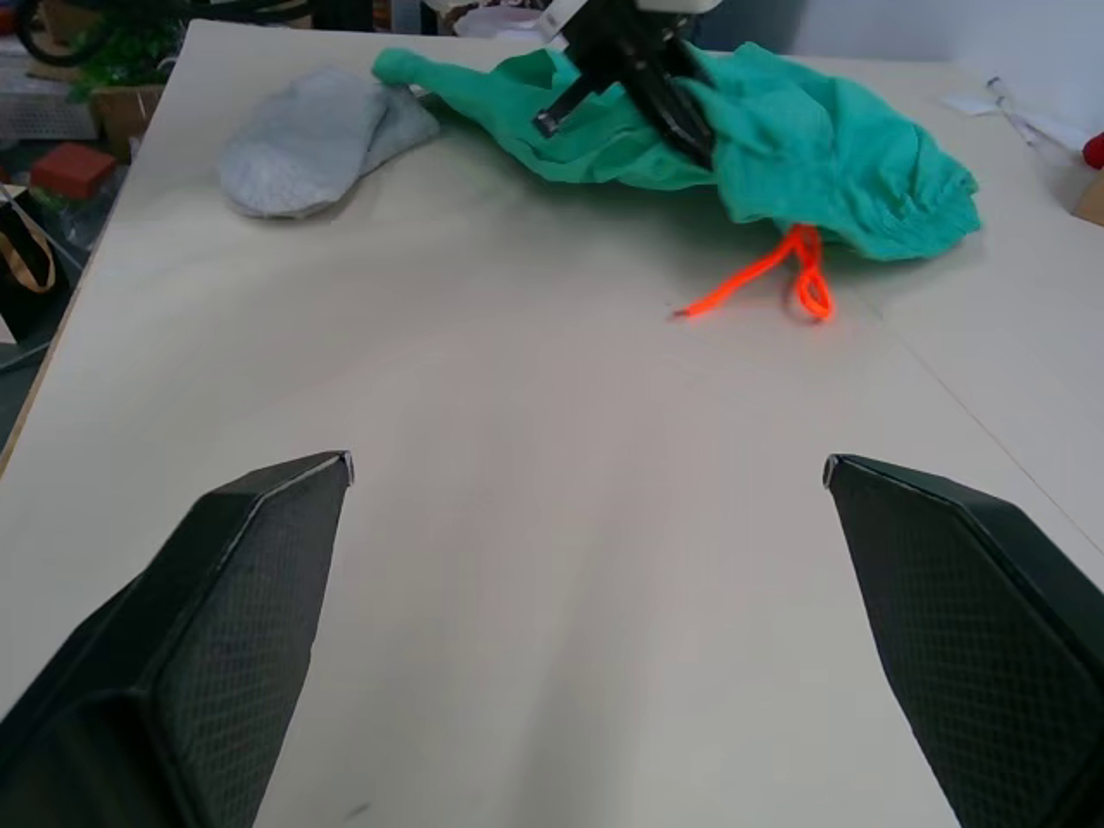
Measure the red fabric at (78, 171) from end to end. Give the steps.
Physical size ~ 10.0 cm
Edges: (39, 159), (104, 180)
Size in pixels = sqrt((104 - 39)**2 + (180 - 159)**2) = 68 px
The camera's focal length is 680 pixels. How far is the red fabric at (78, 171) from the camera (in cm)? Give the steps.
Depth = focal length * physical size / size in pixels = 680 * 10.0 / 68 = 100.0 cm
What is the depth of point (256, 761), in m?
0.069
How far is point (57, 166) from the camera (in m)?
1.003
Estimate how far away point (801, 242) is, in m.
0.345
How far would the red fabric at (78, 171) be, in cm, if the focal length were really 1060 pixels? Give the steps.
Depth = focal length * physical size / size in pixels = 1060 * 10.0 / 68 = 155.9 cm
